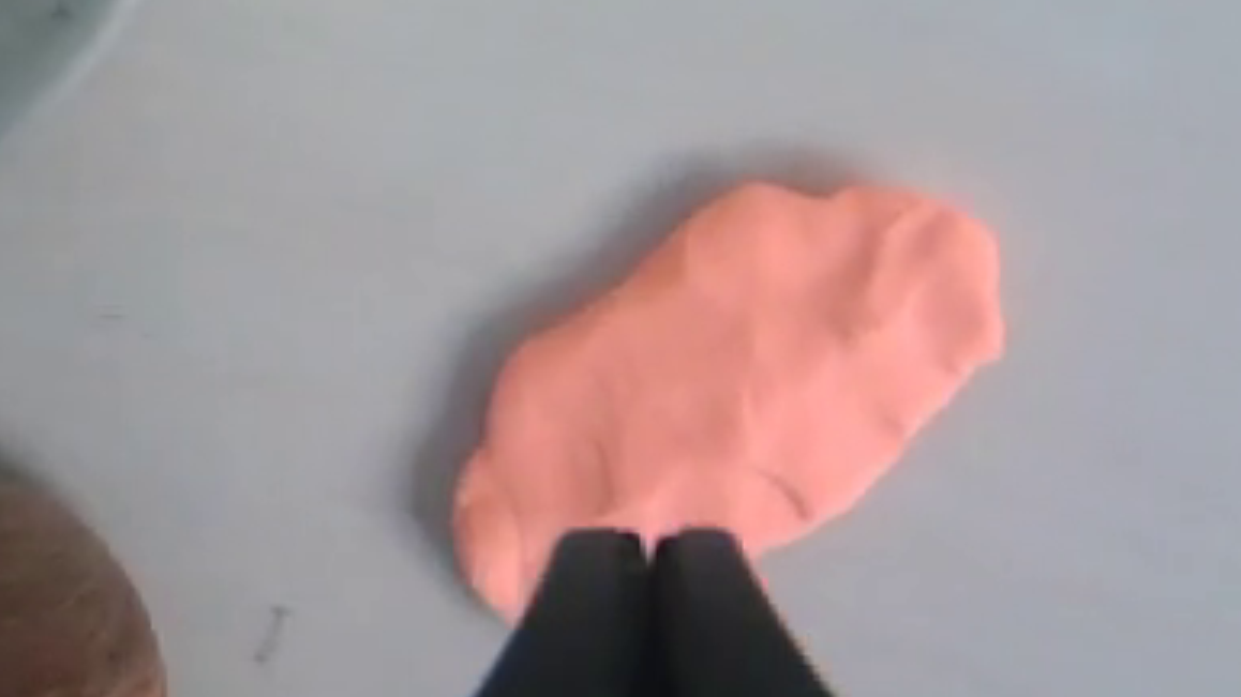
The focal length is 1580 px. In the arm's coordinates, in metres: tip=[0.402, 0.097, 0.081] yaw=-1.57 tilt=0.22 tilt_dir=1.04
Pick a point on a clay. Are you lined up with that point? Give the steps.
Clay: pixel (737, 390)
Spot straight below the gripper: (767, 300)
Gap right in the image ≈ -0.003 m
Gap up in the image ≈ -0.012 m
Image right, in the arm's axes = (cos(yaw), sin(yaw)) = (cos(-1.57), sin(-1.57)) = (0.001, -1.000)
Image up, in the arm's axes = (-sin(yaw), cos(yaw)) = (1.000, 0.001)
Move = gap right × image right + gap up × image up = -0.003 × (0.001, -1.000) + (-0.012) × (1.000, 0.001) = (-0.012, 0.003) m
Goal = tip + move = (0.402, 0.097) + (-0.012, 0.003) = (0.390, 0.100) m
Distance to move = √((-0.012)² + 0.003²) = 0.012 m
Lined up (within 0.02 m)? 0.012 < 0.02, so yes
